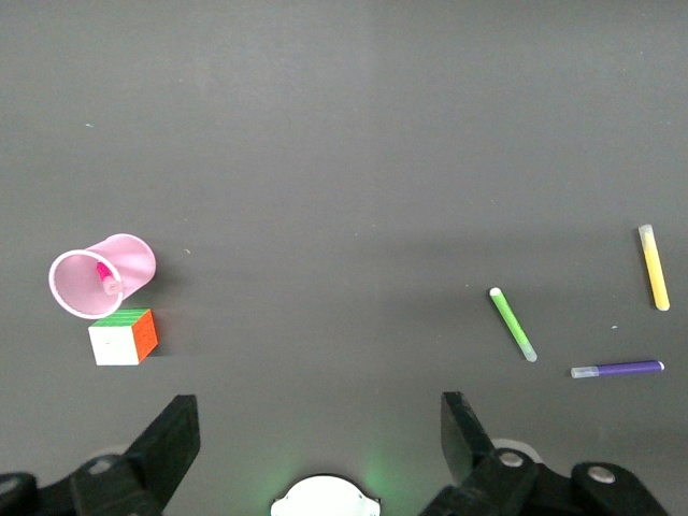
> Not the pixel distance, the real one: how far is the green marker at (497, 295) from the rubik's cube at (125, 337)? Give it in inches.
Approx. 19.0 inches
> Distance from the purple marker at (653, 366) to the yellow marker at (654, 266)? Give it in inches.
Approx. 6.0 inches
